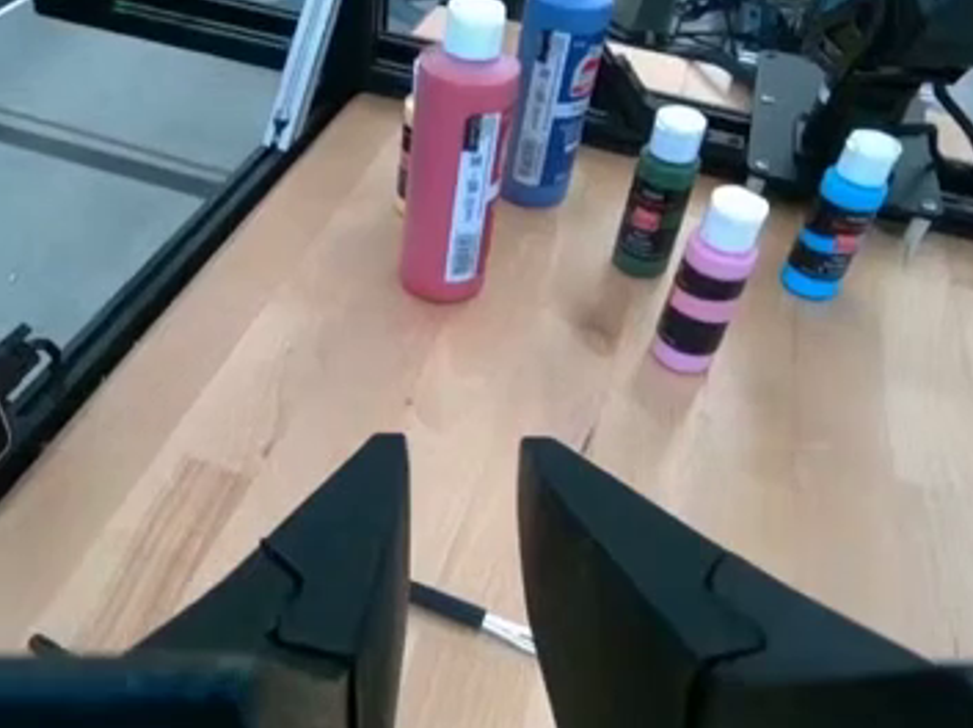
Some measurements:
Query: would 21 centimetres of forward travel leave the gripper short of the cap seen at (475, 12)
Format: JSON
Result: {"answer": true}
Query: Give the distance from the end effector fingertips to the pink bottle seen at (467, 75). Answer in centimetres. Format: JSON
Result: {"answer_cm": 34.0}
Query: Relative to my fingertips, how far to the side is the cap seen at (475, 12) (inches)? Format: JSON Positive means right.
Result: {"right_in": 1.2}
